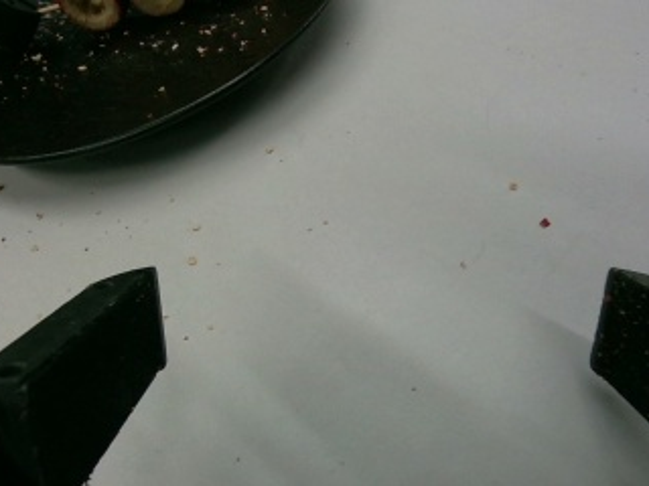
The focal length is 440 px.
Operator: which is nearer, point (218,211) or point (153,420)
Robot: Point (153,420).
Operator: Work out how far point (41,290) is from the camera's viewpoint. Measure in m. Round it.
Robot: ~0.15 m.
Operator: Compute the depth of point (226,169) in camera coordinates. Measure in m. Round it.
Robot: ~0.16 m.
Operator: What distance is point (96,63) from the camera at, in m? Round it.
Robot: ~0.21 m.
Operator: What depth does the camera see point (611,379) at, in m? Round it.
Robot: ~0.08 m.
